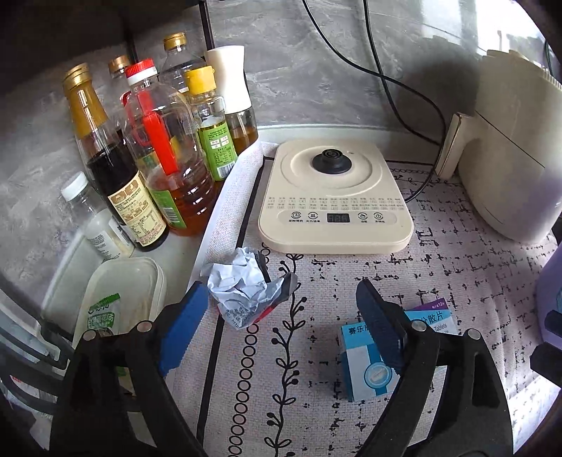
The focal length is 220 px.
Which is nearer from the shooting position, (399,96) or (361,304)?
(361,304)

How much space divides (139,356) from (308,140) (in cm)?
36.4

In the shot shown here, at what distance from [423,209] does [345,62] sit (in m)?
0.25

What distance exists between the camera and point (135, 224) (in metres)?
0.22

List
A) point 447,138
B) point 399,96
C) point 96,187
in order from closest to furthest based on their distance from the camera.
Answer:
point 96,187 → point 447,138 → point 399,96

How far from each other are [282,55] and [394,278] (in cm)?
34.5

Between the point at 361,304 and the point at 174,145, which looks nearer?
the point at 361,304

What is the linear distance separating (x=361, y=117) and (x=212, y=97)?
0.807 ft

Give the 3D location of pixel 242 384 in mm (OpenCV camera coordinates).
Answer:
(-32, 132, 142)

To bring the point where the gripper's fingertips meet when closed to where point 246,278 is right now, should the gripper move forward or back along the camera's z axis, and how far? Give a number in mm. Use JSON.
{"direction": "forward", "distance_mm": 26}

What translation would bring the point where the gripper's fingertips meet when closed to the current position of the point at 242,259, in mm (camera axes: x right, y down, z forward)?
(-29, -9, 31)

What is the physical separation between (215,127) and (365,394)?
1.032ft

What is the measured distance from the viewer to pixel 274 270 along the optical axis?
0.716 feet

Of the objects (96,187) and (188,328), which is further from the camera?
(96,187)

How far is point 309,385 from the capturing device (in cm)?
13.8

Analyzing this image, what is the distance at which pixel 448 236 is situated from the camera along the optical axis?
216 millimetres

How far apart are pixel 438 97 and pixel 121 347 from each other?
0.48 metres

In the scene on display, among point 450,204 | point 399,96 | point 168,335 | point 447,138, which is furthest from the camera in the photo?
point 399,96

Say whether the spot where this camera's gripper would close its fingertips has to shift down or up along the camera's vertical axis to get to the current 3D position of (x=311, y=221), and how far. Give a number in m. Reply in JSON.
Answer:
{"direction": "up", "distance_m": 0.038}

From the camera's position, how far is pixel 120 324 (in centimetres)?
15.8

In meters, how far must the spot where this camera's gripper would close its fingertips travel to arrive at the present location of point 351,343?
0.07

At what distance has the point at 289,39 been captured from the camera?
0.785 feet

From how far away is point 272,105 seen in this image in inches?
12.97

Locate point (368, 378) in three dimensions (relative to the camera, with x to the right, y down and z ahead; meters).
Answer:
(0.063, 0.110, 0.117)

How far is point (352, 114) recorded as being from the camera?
12.65 inches

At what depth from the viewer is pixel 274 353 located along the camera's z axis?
16.0 centimetres

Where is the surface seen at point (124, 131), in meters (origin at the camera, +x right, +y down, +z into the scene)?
(-0.158, -0.095, 0.162)
